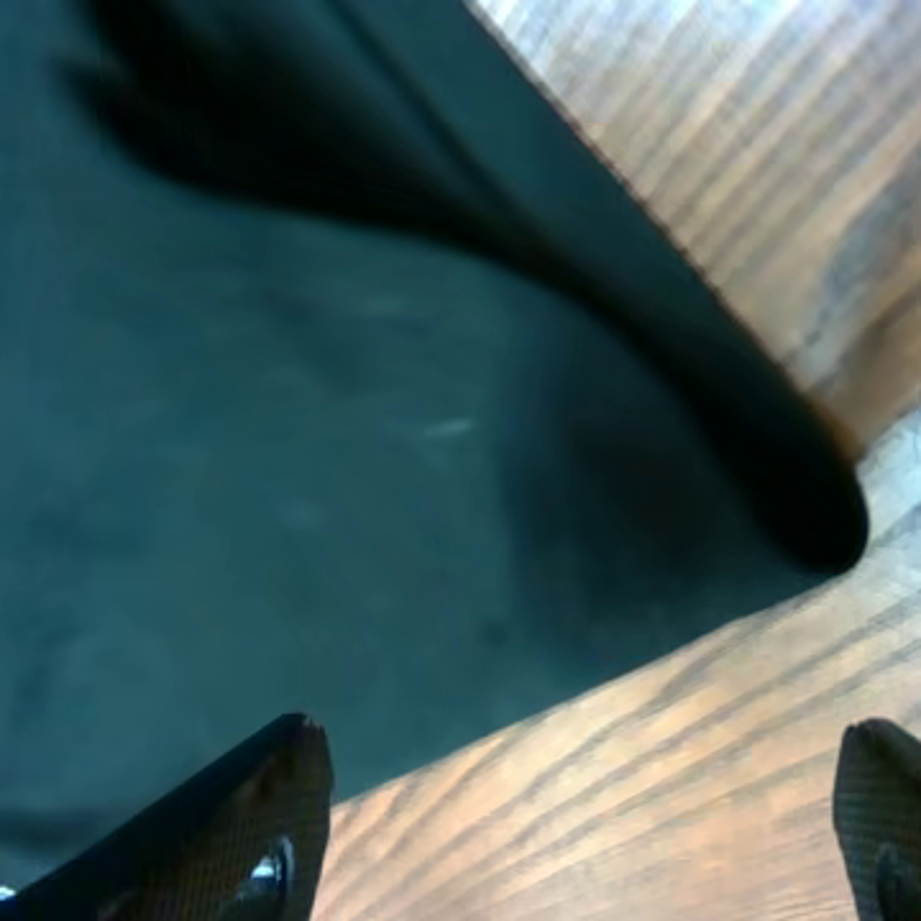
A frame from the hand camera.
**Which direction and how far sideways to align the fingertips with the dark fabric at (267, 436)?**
Left: 5.4 centimetres

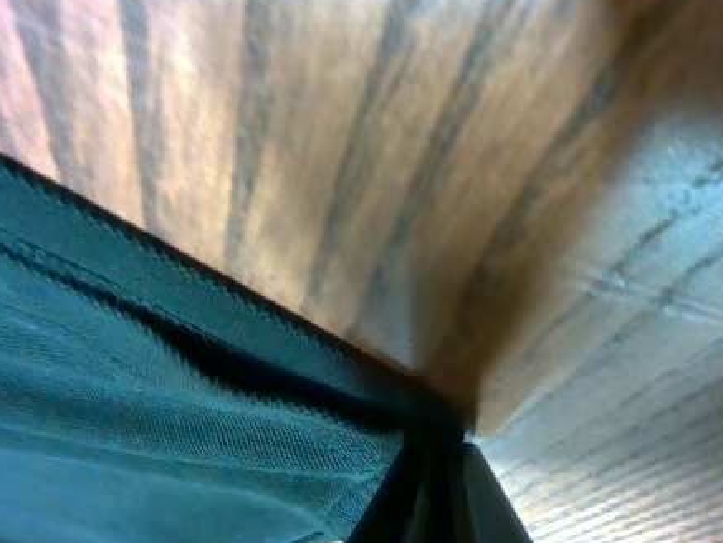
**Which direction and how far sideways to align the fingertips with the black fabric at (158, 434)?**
Left: 6.0 centimetres

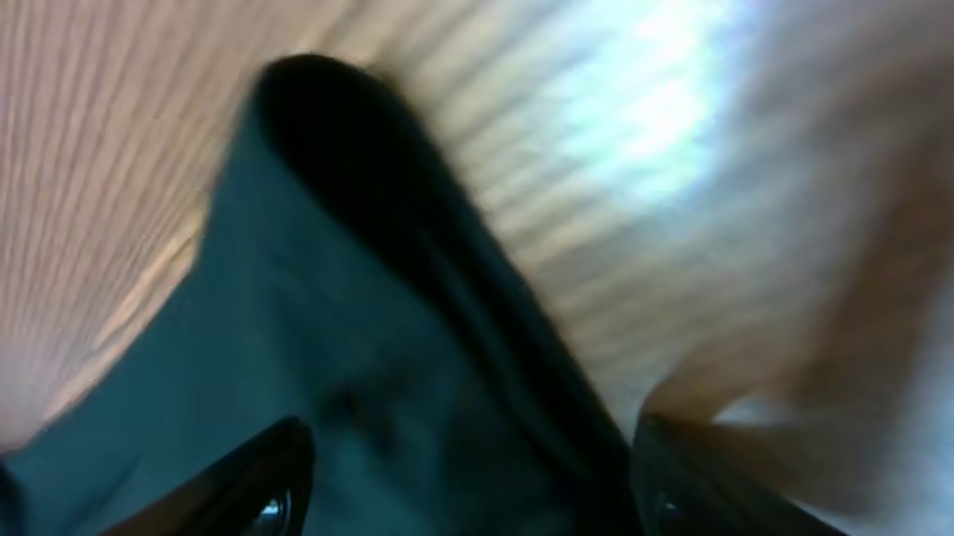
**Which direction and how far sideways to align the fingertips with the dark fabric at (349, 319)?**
Left: 3.0 centimetres

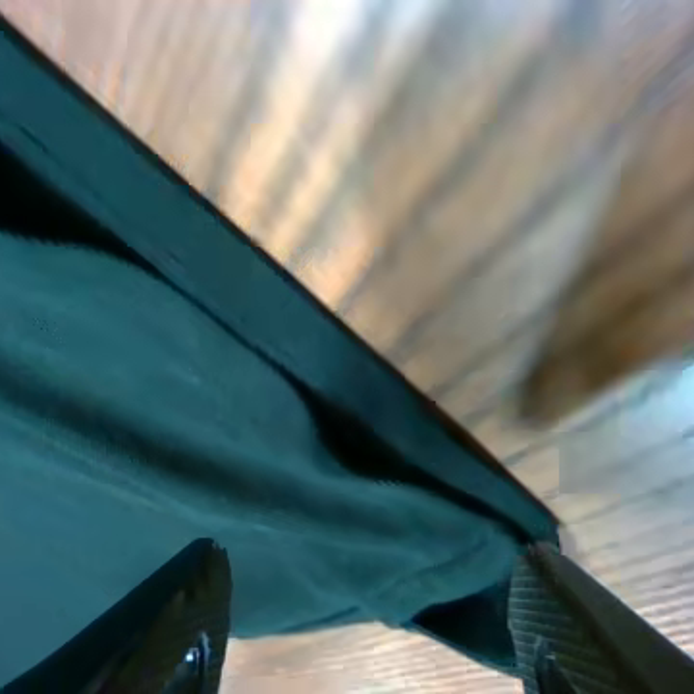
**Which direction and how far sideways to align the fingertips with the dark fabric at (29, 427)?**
Left: 9.0 centimetres

